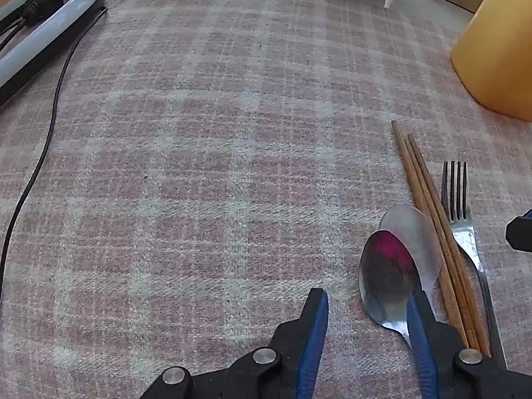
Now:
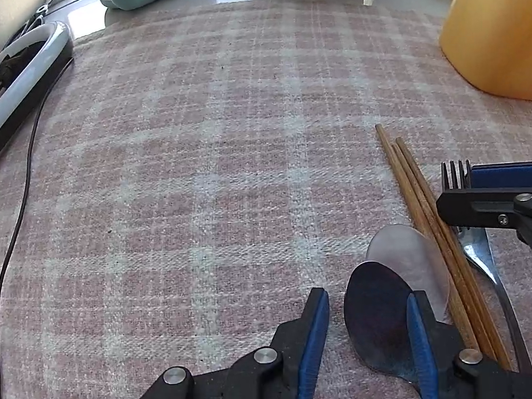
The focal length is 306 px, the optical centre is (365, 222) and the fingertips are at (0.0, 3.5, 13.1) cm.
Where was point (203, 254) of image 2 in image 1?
[238, 208]
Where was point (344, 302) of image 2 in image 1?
[357, 262]
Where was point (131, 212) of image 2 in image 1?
[168, 162]
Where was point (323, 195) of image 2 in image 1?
[345, 172]
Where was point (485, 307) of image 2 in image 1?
[467, 284]
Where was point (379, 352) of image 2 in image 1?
[382, 309]
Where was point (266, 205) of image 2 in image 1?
[297, 173]
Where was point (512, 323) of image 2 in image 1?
[488, 302]
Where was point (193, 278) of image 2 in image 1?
[227, 227]
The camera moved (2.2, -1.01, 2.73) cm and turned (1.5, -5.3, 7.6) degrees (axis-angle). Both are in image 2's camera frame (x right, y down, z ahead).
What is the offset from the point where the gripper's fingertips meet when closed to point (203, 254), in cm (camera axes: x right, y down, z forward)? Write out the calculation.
Match in image 1: (238, 208)
Lens distortion: too large to triangulate
Depth ≈ 12.3 cm
Right of the camera ≈ -7.3 cm
Down from the camera ≈ 1.5 cm
From the fingertips = (right, down, depth) - fingertips = (-7.3, 1.5, 12.3) - (0.0, 3.5, 13.1) = (-7.3, -2.0, -0.8) cm
Between the fingers? no
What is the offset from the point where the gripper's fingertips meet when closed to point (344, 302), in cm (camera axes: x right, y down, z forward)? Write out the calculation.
Match in image 1: (357, 262)
Lens distortion: small
Corrected for the turn = (357, 262) rotated by (-1.5, 5.3, -7.6) degrees = (391, 269)
Shift in x = 391 - 344 = 47 px
Pixels from centre = 391 - 365 = 26 px
Depth = (focal length * move right - pixels from centre * move ahead) / shift = (306 * 2.2 - 26 * 2.73) / 47 = (673.2 - 70.98) / 47 = 602.22 / 47 = 12.8 cm
Right of the camera = (x - centre x) * depth / focal length = (344 - 365) * 12.8 / 306 = -0.9 cm
Down from the camera = (y - centre y) * depth / focal length = (302 - 222) * 12.8 / 306 = 3.3 cm
From the fingertips = (right, down, depth) - fingertips = (-0.9, 3.3, 12.8) - (0.0, 3.5, 13.1) = (-0.9, -0.2, -0.3) cm
Between the fingers? yes
